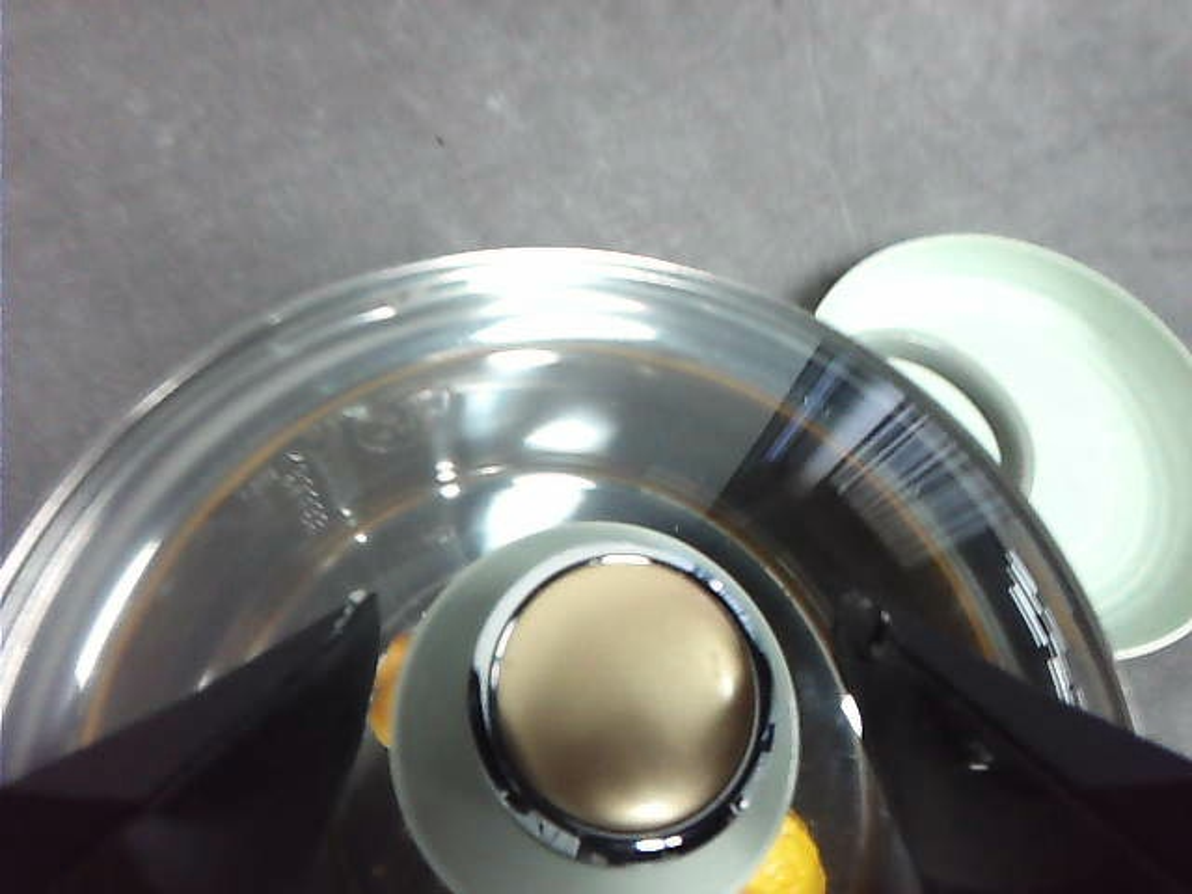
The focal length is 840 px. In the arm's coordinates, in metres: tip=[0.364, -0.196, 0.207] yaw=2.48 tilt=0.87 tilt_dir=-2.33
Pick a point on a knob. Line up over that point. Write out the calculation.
Knob: pixel (630, 697)
Spot straight below the gripper: (609, 619)
Offset right in the image: about 0.003 m
Offset up in the image: about -0.013 m
Image right, in the arm's axes = (cos(yaw), sin(yaw)) = (cos(2.48), sin(2.48)) = (-0.789, 0.614)
Image up, in the arm's axes = (-sin(yaw), cos(yaw)) = (-0.614, -0.789)
Move = offset right * image right + offset up * image up = 0.003 * (-0.789, 0.614) + (-0.013) * (-0.614, -0.789) = (0.006, 0.012) m
Goal = tip + move = (0.364, -0.196) + (0.006, 0.012) = (0.370, -0.184) m
Distance to move = sqrt(0.006^2 + 0.012^2) = 0.013 m
Lined up before moving (within 0.02 m)? 0.013 < 0.02, so yes
